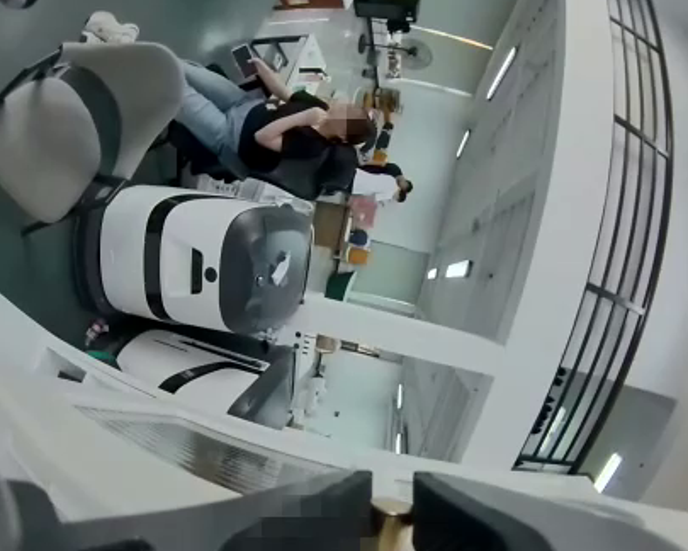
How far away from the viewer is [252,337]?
58.58 inches

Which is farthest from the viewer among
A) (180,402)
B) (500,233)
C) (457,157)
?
(457,157)

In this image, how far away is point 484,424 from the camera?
55.95 inches

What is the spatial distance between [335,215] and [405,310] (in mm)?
3232

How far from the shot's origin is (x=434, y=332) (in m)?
1.526

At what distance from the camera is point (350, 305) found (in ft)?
5.618

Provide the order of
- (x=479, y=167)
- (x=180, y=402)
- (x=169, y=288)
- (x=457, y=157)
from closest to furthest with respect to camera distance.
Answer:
1. (x=180, y=402)
2. (x=169, y=288)
3. (x=479, y=167)
4. (x=457, y=157)

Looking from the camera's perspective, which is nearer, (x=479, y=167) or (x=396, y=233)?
(x=479, y=167)

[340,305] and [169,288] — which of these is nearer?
[169,288]

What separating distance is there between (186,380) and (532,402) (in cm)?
212.0

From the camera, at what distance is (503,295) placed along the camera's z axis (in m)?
2.162

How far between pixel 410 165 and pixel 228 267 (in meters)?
6.559

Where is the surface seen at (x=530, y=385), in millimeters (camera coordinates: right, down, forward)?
(1276, 705, 1347)

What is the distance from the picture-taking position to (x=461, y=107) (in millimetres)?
5971

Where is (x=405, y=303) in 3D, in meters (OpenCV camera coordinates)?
(1.645, 0.731, 6.814)

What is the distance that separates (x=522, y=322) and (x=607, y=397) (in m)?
1.327

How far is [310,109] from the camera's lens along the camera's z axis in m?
1.263

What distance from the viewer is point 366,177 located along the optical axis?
13.693ft

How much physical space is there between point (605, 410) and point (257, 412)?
8.973ft

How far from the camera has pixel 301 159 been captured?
147.3cm

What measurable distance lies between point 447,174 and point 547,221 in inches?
215.83

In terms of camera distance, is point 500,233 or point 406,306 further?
point 406,306

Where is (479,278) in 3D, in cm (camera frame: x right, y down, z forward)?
(160.7, -2.5, 282.3)
